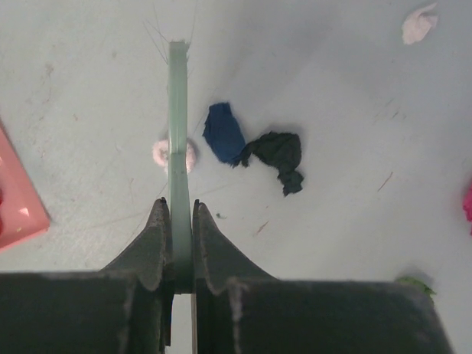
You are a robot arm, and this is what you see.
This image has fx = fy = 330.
(1) Estimate the camera's range to the white scrap near 420,21. In millimeters, please. Return JSON.
Solution: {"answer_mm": 320}
(2) How far should the jaws open to grab the white scrap near 420,21? In millimeters, please. Return JSON.
Solution: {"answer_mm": 35}
